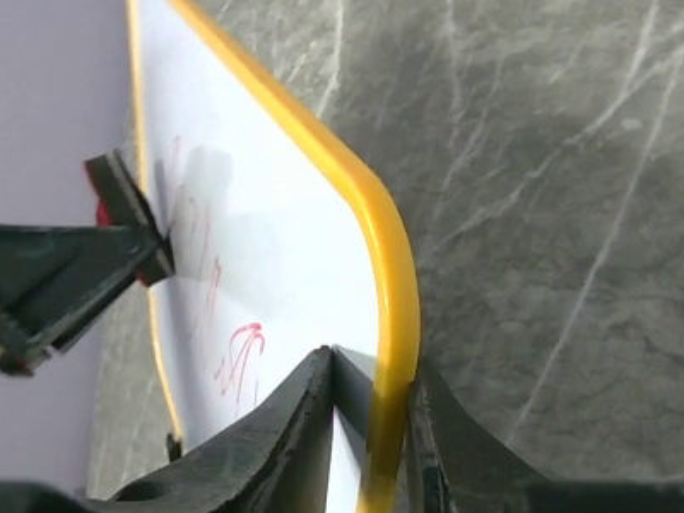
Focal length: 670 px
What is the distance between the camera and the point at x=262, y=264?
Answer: 200 mm
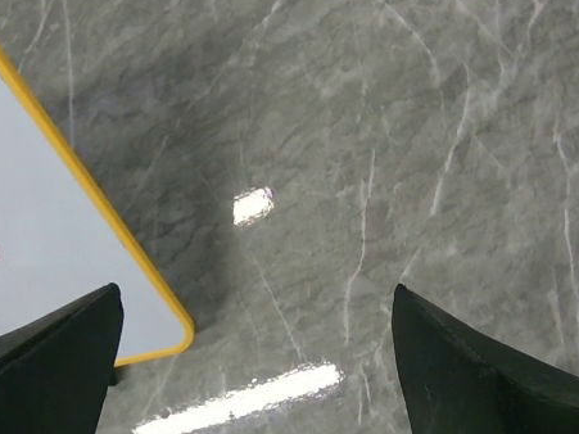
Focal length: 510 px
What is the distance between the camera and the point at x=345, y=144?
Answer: 344 mm
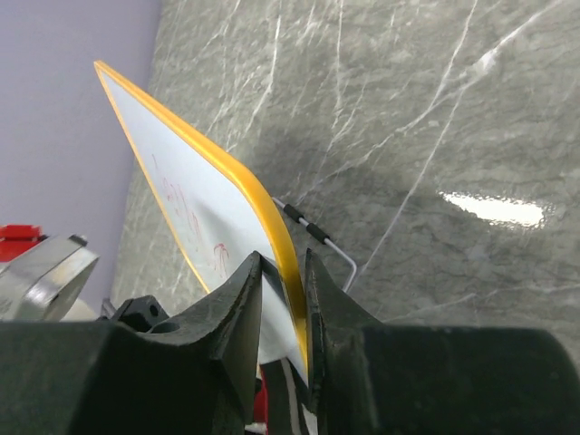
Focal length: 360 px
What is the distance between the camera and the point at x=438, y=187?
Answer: 274 mm
